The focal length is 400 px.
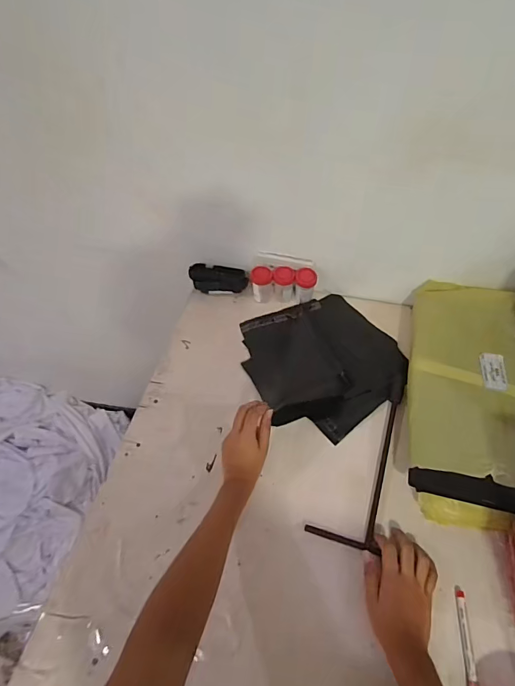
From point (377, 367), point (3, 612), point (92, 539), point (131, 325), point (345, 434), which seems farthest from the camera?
point (131, 325)

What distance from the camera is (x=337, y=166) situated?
73.7cm

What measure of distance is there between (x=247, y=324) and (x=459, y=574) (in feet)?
1.80

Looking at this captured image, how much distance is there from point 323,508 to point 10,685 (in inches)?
16.18

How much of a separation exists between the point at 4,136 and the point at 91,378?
32.67 inches

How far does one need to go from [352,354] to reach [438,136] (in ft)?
1.32

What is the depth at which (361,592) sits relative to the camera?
0.51m

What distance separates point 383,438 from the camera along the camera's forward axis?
637 millimetres

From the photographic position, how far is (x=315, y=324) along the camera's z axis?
30.67 inches

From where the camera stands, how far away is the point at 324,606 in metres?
0.51

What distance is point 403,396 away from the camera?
67.1 centimetres

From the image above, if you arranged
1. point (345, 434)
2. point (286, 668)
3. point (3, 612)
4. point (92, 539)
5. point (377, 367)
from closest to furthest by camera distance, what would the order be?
point (286, 668), point (92, 539), point (345, 434), point (377, 367), point (3, 612)

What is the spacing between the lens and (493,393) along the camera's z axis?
602 millimetres

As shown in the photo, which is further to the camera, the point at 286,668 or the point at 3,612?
the point at 3,612

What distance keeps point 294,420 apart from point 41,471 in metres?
1.07

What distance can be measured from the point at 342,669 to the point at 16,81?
160.1cm

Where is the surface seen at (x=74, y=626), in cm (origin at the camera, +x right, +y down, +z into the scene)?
(-21.5, 34.8, 52.2)

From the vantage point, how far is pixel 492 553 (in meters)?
0.53

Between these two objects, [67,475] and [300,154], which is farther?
[67,475]

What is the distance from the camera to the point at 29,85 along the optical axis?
4.170ft

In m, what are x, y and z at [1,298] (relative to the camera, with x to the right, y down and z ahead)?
(-0.865, -0.154, 1.536)

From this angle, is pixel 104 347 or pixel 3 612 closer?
pixel 3 612

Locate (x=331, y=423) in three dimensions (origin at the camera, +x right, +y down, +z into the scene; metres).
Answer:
(0.134, 0.137, 0.665)
